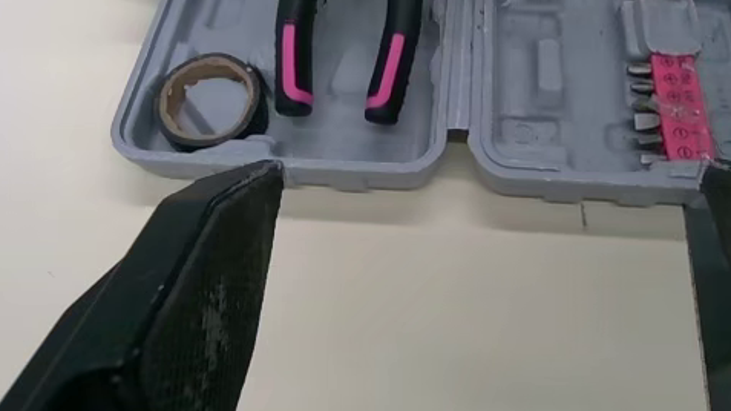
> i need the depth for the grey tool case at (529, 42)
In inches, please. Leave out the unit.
9.5
